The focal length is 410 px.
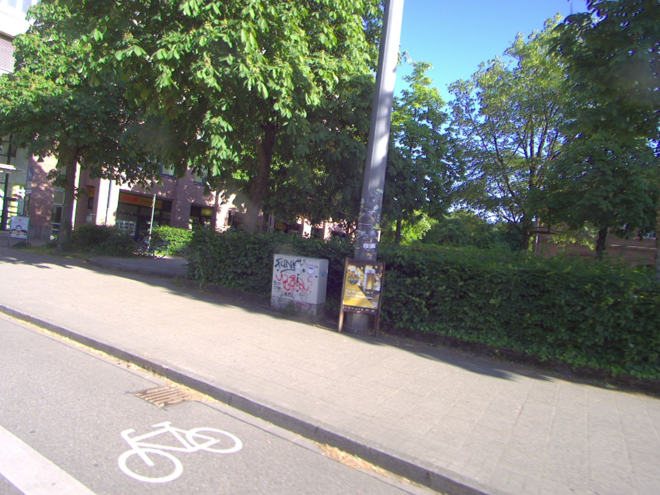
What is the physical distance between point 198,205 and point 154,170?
53.2 feet

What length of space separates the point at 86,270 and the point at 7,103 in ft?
19.5

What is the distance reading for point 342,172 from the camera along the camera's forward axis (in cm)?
1010

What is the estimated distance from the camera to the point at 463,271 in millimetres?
7058

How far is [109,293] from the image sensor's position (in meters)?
8.49

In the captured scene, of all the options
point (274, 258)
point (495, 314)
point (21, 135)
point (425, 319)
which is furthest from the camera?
point (21, 135)

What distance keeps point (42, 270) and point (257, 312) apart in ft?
23.4

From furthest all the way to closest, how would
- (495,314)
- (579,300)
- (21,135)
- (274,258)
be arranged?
(21,135)
(274,258)
(495,314)
(579,300)

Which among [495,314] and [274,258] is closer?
[495,314]

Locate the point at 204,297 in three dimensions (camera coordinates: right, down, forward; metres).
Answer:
(-2.83, 1.09, 9.18)

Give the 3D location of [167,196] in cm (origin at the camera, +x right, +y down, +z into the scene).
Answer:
(-1223, -365, 3089)

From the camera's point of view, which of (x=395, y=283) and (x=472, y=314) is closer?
(x=472, y=314)

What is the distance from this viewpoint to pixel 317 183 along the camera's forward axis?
12989 millimetres

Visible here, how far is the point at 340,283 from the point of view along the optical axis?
8334mm

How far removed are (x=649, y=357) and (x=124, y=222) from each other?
32731mm

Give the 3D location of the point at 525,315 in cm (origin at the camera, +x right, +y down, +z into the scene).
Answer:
(315, 105, 650)

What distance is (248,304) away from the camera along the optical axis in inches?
350

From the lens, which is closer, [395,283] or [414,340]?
[414,340]

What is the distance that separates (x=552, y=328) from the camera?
20.6 feet

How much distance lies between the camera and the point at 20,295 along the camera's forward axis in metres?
7.58

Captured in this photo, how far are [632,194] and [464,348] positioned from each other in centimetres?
1151

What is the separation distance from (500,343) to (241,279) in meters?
5.84

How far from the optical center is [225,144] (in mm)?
8800
